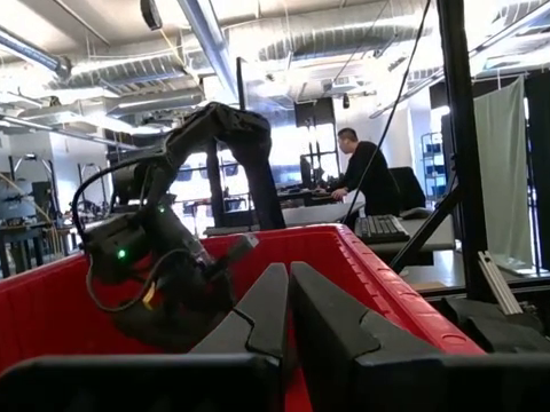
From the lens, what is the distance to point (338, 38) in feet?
12.536

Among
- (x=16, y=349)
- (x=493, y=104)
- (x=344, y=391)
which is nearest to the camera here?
(x=344, y=391)

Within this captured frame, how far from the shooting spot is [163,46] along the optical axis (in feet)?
12.922

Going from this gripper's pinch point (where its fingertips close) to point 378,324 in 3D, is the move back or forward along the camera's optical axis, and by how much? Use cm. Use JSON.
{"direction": "back", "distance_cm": 4.1}

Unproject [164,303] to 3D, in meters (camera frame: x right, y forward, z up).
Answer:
(-0.140, 0.457, -0.123)

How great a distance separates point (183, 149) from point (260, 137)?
6.47 inches

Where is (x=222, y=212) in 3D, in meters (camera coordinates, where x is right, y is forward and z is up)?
(-0.196, 1.373, -0.024)

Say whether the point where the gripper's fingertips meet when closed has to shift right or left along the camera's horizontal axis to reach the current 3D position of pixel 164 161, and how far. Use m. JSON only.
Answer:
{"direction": "left", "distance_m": 0.151}

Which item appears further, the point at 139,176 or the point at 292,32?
the point at 292,32

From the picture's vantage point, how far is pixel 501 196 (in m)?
3.653

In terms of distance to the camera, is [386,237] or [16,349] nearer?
[16,349]

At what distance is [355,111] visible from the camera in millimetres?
5682

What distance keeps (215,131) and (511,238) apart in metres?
3.859

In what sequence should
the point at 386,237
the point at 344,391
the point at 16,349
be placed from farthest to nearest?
the point at 386,237 → the point at 16,349 → the point at 344,391

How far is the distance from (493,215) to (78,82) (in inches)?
182.35

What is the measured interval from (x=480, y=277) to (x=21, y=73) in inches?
191.87

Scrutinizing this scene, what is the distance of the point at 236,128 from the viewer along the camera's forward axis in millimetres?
615

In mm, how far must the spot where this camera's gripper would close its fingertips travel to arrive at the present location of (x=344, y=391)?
48

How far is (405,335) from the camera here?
0.065 meters

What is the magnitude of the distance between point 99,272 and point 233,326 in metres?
0.437

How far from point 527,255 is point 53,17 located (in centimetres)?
501.5

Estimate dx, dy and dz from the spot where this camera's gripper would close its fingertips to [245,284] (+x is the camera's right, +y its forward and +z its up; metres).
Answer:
(-0.046, 0.433, -0.095)

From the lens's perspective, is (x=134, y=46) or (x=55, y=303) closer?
(x=55, y=303)

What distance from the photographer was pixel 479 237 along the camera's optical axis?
0.742 m

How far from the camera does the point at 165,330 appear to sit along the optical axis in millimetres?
461

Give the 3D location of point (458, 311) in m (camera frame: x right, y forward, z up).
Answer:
(0.293, 0.611, -0.170)

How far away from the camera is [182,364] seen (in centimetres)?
3.4
